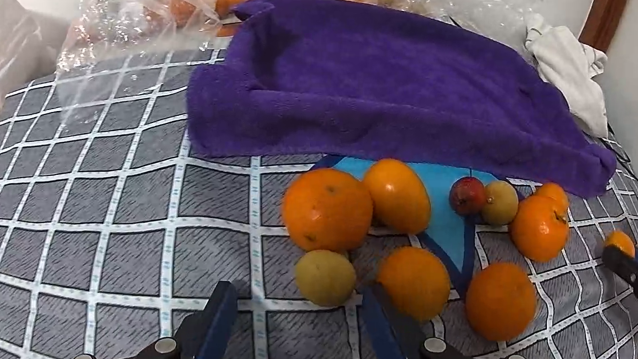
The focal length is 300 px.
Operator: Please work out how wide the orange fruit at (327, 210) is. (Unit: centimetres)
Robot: 4.1 cm
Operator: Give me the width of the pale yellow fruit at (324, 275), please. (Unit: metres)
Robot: 0.025 m
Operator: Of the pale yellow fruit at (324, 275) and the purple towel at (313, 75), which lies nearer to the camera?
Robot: the pale yellow fruit
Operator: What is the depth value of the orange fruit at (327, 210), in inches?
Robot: 4.9 in
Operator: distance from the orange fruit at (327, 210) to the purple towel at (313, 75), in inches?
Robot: 5.6 in
